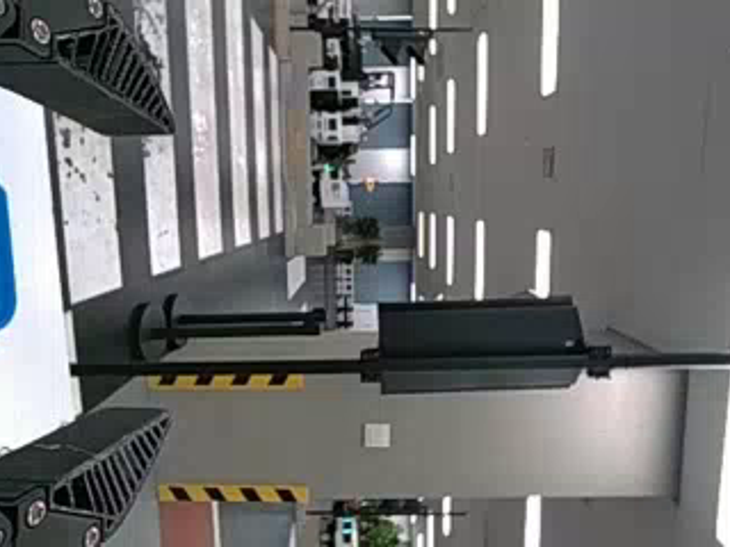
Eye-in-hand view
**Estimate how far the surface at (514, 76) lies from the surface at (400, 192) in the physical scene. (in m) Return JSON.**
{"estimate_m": 5.50}

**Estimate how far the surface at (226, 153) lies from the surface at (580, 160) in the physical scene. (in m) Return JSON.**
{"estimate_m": 2.76}

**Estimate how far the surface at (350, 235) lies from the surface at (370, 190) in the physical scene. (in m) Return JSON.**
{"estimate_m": 1.09}

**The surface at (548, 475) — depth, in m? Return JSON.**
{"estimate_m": 2.57}

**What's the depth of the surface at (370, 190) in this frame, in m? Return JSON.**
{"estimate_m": 10.78}

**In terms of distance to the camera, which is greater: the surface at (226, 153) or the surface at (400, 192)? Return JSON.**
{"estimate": "surface at (400, 192)"}

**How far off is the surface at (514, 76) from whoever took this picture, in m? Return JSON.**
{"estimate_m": 5.31}

